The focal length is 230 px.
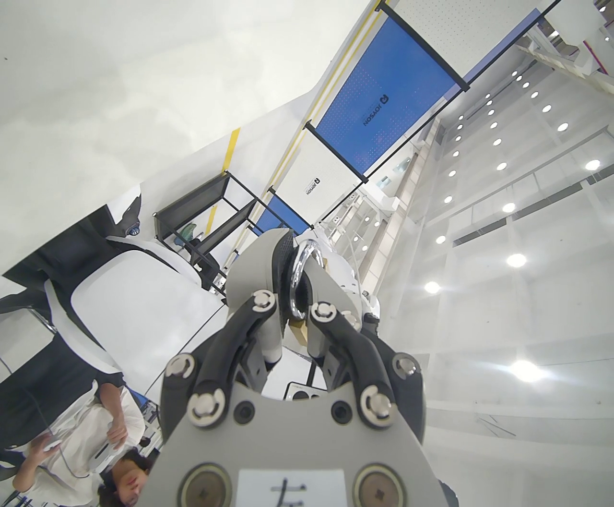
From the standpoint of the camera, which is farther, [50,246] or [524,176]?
[524,176]

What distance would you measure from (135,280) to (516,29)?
3.08 meters

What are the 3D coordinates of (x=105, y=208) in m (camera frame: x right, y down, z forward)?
(-0.607, -0.141, 0.693)

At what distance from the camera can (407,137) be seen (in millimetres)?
2611

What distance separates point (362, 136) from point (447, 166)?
819.8cm

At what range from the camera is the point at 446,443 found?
631.6 cm

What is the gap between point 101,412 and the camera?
103.8cm

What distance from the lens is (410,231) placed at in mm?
9019

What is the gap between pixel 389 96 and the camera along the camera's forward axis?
2428 mm

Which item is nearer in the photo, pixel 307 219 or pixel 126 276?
pixel 126 276

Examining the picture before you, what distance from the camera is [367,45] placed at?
2222 mm

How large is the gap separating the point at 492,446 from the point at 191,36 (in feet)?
29.23

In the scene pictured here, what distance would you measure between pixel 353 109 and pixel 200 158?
1.99 m

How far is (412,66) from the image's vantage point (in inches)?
85.41

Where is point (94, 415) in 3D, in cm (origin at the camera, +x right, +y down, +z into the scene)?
(-96.5, 76.3, 99.6)

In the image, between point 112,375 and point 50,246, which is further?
point 112,375

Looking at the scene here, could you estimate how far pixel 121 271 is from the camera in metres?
0.40
